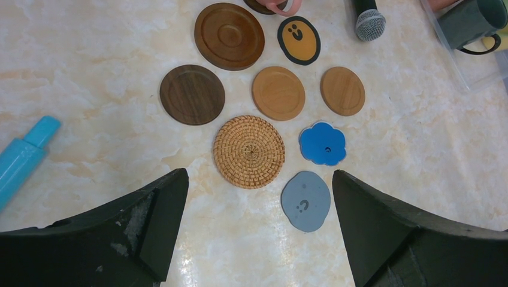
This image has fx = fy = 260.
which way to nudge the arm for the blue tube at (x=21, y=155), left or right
left
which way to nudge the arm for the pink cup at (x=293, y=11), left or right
right
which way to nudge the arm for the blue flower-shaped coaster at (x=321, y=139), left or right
right
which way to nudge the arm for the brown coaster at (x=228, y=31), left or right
left
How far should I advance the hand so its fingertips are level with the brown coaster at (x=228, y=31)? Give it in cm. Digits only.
30.9
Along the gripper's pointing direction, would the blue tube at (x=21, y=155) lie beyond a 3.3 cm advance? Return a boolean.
true
